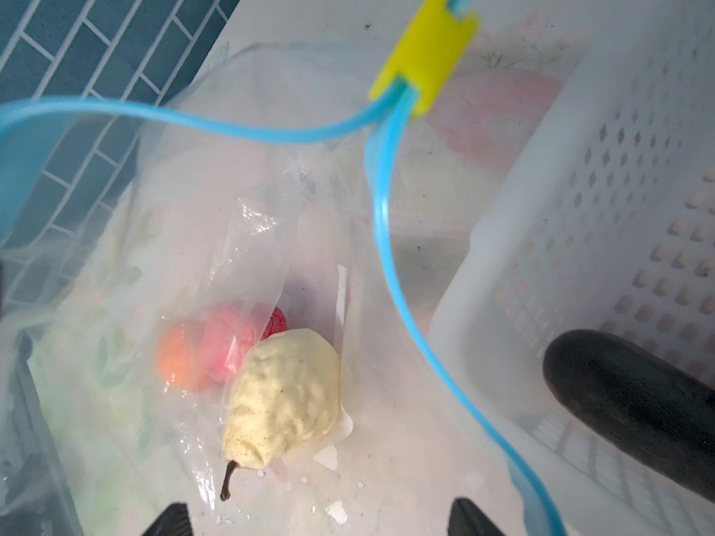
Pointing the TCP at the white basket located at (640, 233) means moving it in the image up.
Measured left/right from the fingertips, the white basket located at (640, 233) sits 19.1 cm right.
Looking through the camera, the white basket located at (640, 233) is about 20.5 cm away.
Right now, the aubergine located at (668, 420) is 15.9 cm from the gripper tips.
